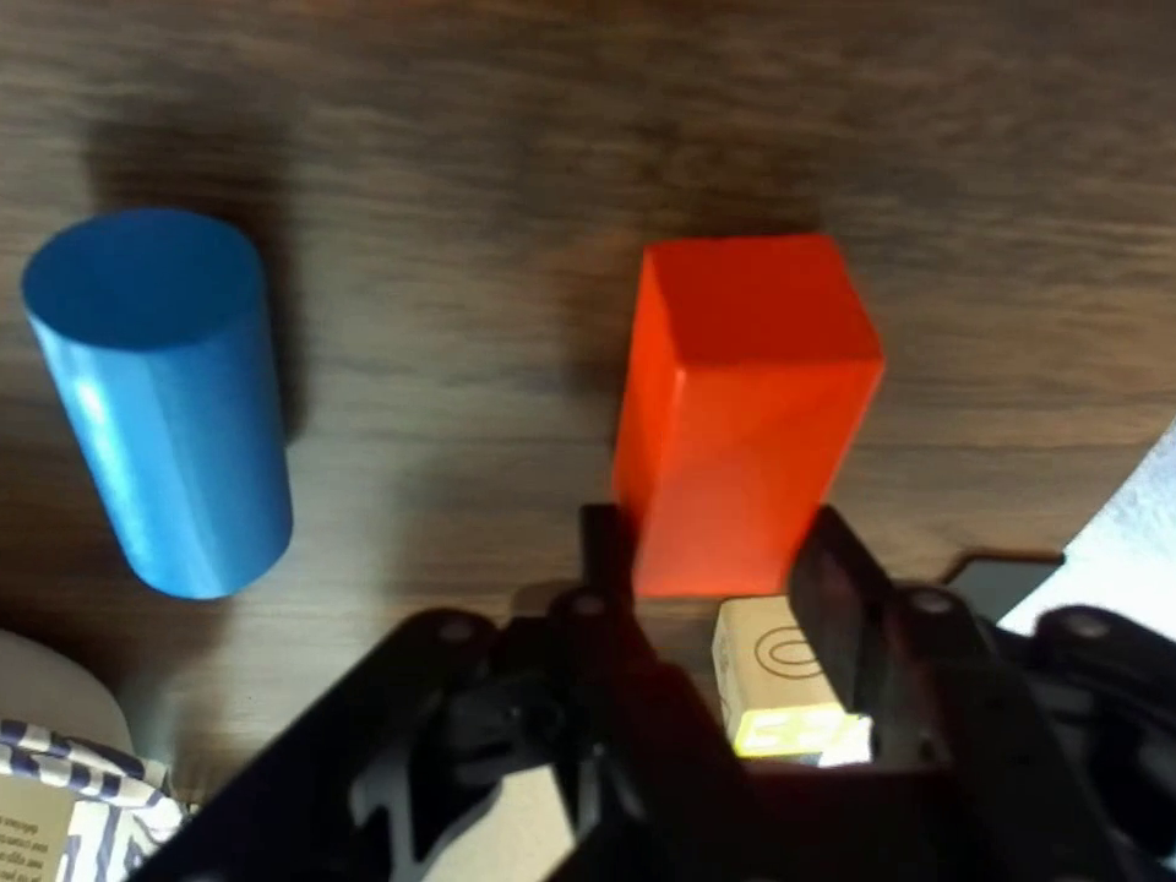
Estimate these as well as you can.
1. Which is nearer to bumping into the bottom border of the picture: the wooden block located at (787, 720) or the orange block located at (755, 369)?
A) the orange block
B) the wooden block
B
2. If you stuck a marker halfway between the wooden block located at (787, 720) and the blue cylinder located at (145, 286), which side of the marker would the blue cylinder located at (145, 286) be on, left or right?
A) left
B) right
A
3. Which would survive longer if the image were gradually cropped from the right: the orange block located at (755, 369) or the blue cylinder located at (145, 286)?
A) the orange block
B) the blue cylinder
B
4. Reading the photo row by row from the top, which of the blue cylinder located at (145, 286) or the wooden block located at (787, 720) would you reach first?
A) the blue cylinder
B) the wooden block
A
